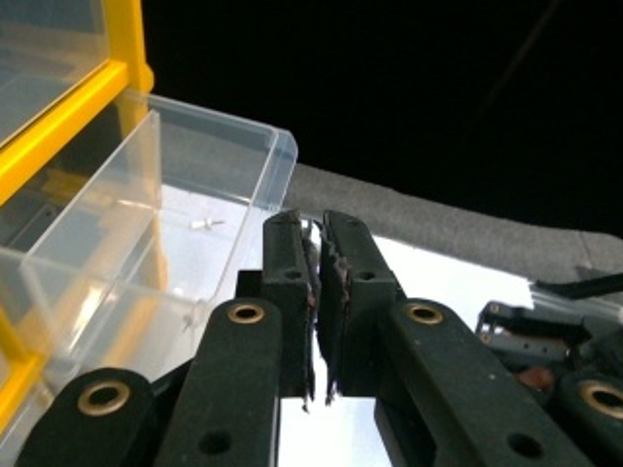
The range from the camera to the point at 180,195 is 265 millimeters.
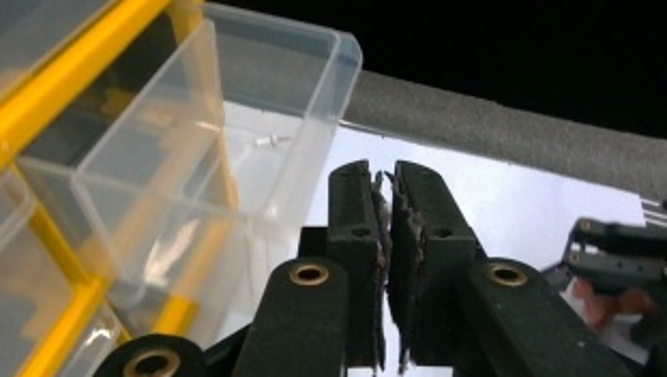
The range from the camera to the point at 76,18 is 175 millimeters.
